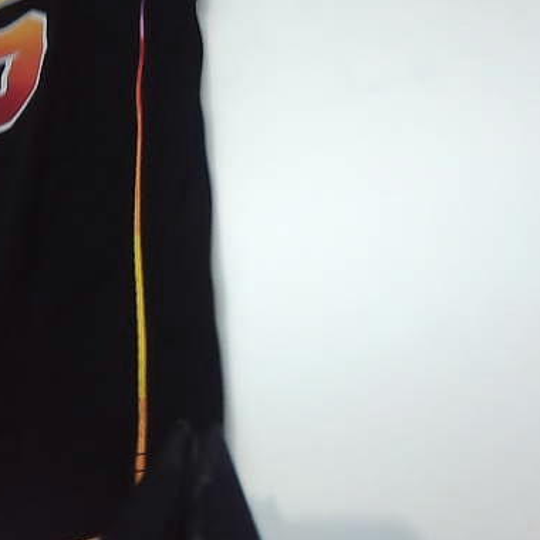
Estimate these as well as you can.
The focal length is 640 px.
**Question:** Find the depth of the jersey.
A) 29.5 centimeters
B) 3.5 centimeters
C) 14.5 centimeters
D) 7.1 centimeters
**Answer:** A

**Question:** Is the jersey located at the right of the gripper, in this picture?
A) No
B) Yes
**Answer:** A

